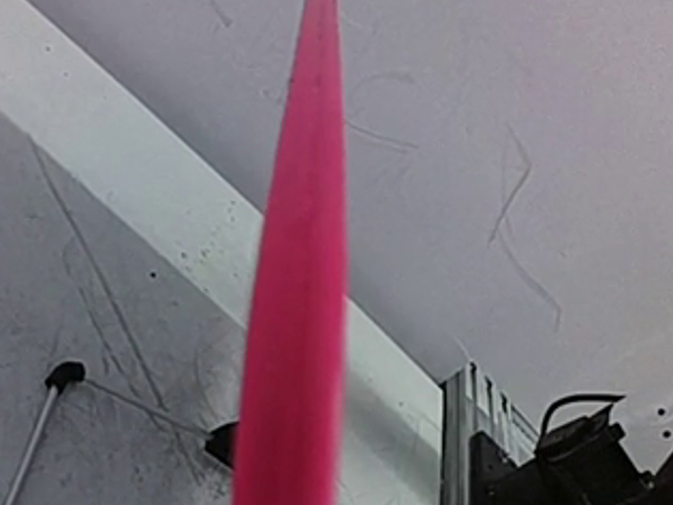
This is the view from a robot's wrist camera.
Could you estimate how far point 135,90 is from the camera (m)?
About 0.71 m.
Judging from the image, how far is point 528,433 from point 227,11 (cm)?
About 55 cm.
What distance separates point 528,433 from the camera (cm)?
About 79 cm.
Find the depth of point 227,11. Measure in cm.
About 67 cm.
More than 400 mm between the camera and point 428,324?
Yep.
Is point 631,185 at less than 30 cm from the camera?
Nope.
